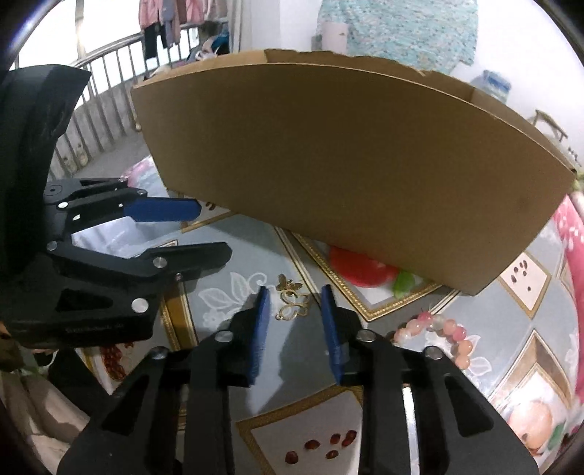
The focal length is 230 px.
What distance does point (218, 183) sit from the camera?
0.161 meters

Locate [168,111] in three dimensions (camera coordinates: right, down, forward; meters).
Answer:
(-0.089, -0.090, 0.119)

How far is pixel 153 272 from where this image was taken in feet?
0.310

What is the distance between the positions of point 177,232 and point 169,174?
5.8 cm

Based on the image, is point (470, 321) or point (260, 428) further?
point (470, 321)

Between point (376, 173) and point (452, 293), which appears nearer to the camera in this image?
point (376, 173)

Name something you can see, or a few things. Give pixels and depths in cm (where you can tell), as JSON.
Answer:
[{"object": "gold butterfly-shaped ornament", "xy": [292, 300], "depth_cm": 14.3}, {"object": "railing", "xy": [102, 95]}, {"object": "open cardboard box", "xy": [358, 164], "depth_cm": 9.9}, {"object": "pink bead bracelet", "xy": [440, 333]}]

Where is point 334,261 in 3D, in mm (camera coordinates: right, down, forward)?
(28, 15, 160)

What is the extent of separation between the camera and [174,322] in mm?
131

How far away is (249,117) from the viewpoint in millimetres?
103

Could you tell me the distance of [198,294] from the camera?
14.5 centimetres

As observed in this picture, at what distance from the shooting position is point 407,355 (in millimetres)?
66

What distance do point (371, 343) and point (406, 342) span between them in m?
0.071

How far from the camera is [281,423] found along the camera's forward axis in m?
0.094

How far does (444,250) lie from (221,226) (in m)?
0.167

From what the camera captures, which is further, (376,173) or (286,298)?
(286,298)

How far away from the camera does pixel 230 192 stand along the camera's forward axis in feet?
0.537

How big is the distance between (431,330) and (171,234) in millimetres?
219
